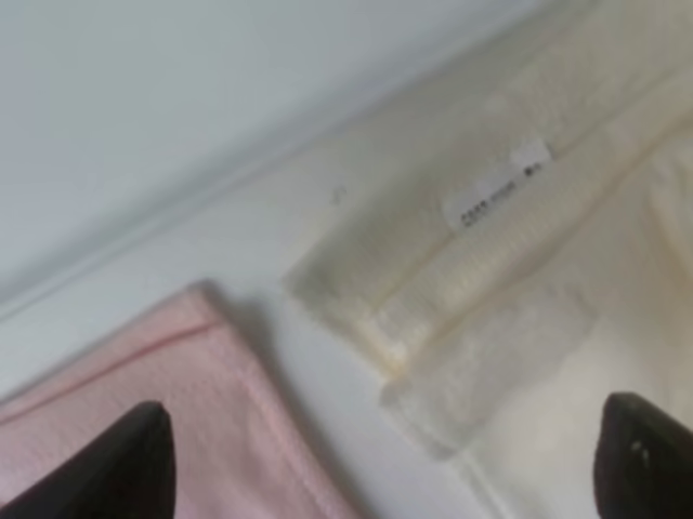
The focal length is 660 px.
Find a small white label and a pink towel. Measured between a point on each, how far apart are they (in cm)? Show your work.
Small white label: at (466, 208), depth ≈ 16.1 cm
Pink towel: at (246, 465), depth ≈ 17.7 cm
Offset across the image ≈ 8.8 cm
Depth offset = 17.7 - 16.1 = 1.6 cm
Total distance = sqrt(offset across the image^2 + depth offset^2) = sqrt(8.8^2 + 1.6^2) = 8.9 cm
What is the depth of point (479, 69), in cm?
15.0
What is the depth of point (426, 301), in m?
0.167
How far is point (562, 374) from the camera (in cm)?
17.8
